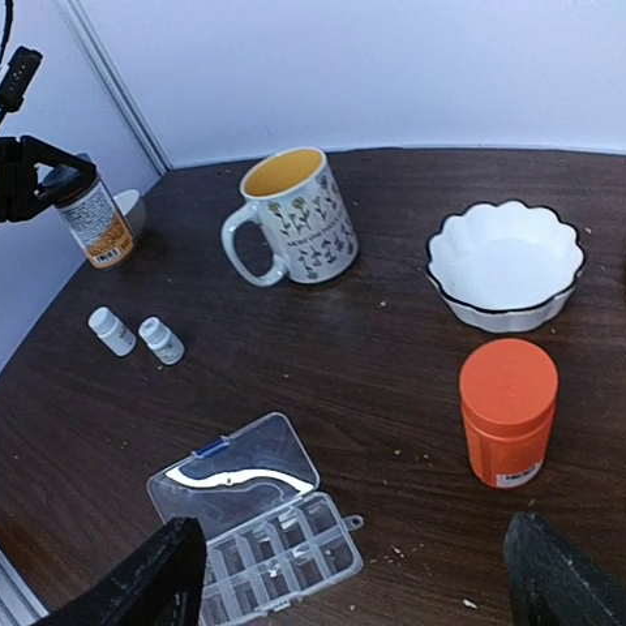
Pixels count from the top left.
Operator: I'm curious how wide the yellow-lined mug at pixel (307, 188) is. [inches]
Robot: around 4.8 in
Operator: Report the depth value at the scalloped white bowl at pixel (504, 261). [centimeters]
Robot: around 39.5 cm
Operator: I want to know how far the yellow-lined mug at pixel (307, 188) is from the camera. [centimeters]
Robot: around 38.1 cm
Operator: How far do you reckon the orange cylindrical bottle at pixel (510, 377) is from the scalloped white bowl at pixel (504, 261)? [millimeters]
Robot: around 209 mm
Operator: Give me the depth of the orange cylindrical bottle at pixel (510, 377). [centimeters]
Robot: around 21.3 cm
